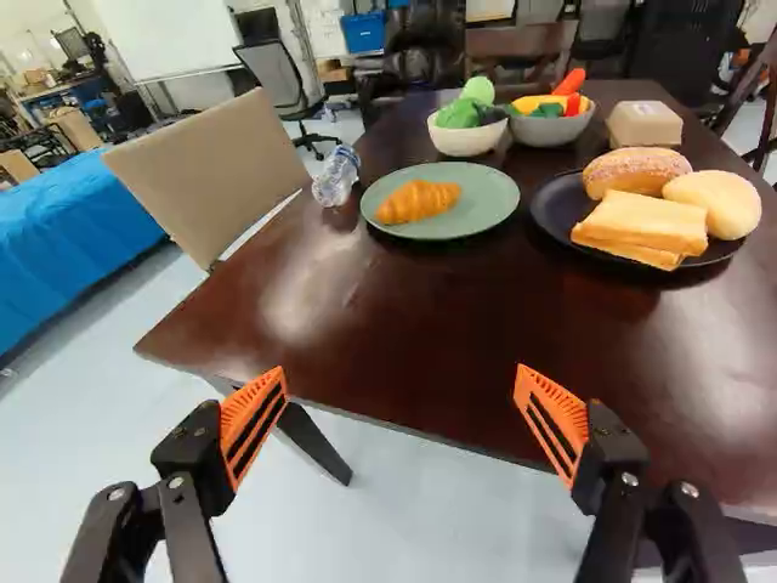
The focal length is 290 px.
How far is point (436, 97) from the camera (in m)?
0.988
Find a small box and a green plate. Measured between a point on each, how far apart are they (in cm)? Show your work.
Small box: pixel (645, 125), depth: about 47.8 cm
Green plate: pixel (483, 204), depth: about 46.5 cm
Offset in the image plane: about 31.0 cm
Depth offset = 47.8 - 46.5 = 1.3 cm
Distance = sqrt(offset in the image plane^2 + depth offset^2) = sqrt(31.0^2 + 1.3^2) = 31.0 cm
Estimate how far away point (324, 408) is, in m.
0.273
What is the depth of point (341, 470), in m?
0.799
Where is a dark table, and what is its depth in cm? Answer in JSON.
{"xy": [400, 329], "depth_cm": 31.6}
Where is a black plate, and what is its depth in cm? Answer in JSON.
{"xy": [554, 207], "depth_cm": 43.3}
